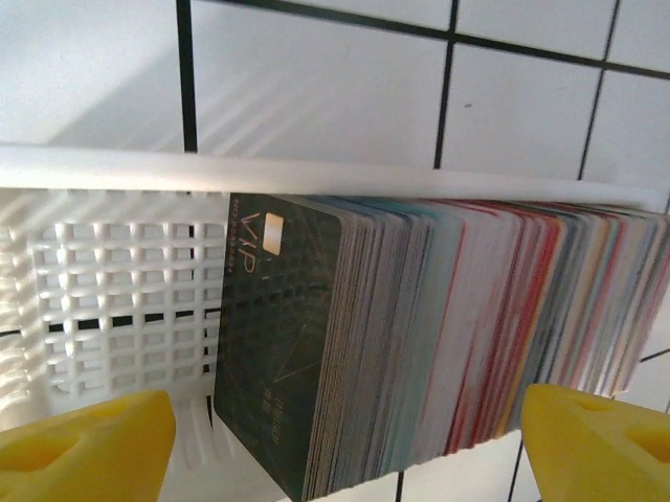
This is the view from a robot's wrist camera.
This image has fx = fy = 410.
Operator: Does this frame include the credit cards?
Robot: yes
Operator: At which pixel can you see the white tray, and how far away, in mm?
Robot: x=115, y=292, 129 mm
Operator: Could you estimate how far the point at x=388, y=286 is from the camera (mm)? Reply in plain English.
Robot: 108 mm from the camera.
